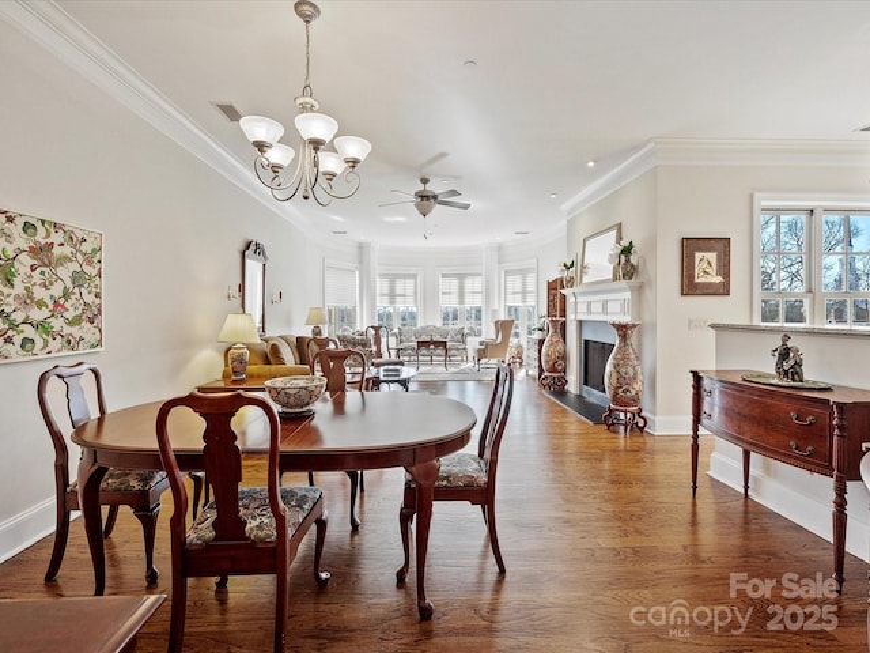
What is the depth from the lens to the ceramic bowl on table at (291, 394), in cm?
205.9
